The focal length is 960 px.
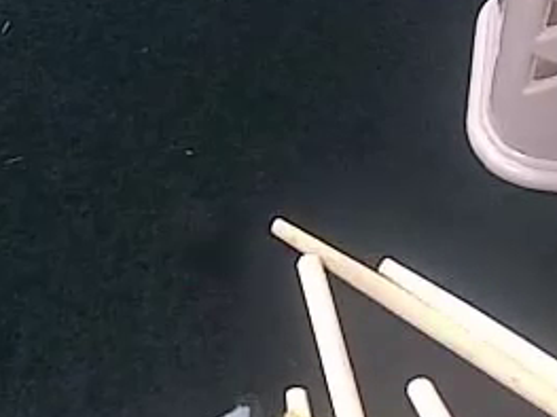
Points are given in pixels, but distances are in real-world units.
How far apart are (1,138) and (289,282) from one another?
0.084 meters

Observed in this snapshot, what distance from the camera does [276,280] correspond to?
0.221 metres

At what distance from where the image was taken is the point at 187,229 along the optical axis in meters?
0.230

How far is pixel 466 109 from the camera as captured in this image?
253 millimetres

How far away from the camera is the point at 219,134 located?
9.80 inches

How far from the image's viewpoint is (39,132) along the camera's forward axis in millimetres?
250

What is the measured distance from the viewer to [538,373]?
0.203 m

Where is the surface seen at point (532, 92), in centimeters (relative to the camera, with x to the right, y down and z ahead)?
(5.8, -2.7, 21.8)

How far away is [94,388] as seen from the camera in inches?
8.06

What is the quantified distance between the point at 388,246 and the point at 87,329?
0.071 meters

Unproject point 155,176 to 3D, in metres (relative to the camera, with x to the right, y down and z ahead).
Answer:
(-0.030, -0.008, 0.241)

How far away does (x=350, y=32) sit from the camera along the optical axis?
271mm

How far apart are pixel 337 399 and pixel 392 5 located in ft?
0.415

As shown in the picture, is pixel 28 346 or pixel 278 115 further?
pixel 278 115

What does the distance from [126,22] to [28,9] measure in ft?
0.089

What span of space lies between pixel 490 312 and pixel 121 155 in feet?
0.324

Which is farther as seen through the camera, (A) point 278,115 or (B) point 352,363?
(A) point 278,115

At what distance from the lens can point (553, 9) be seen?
203mm

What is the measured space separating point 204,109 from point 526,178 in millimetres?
84

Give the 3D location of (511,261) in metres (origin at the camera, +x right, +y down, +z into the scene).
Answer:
(0.055, 0.012, 0.223)
